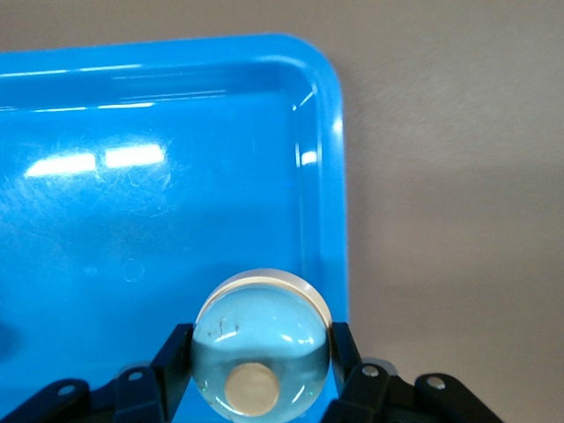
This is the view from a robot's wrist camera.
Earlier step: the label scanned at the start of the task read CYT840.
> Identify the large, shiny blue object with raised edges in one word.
Tray
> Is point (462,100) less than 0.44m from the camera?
Yes.
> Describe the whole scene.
A shiny blue tray with raised edges and rounded corners rests on a plain grey-brown surface. Two black gripper fingers hold a round, see-through object with a pale rim over the tray's corner. Bright reflections of lights show on the tray.
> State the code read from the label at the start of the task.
The label read CYT840.
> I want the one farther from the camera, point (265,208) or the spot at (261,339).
Between point (265,208) and the spot at (261,339), the more distant from the lens is point (265,208).
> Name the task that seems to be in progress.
Gripping a round, see-through object
